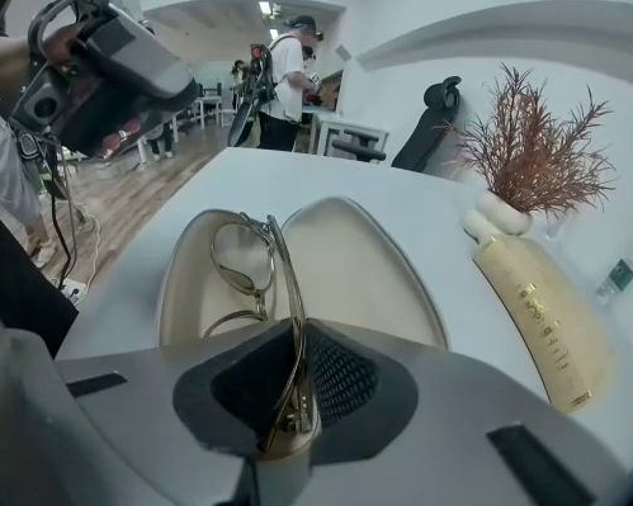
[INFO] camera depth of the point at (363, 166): 44.9 centimetres
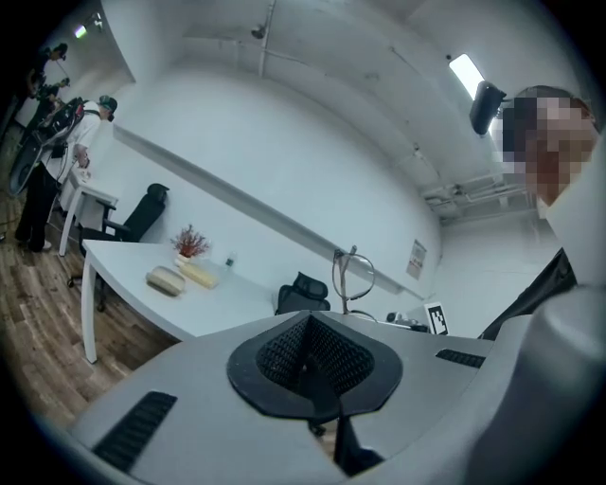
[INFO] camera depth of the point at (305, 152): 138.4 centimetres
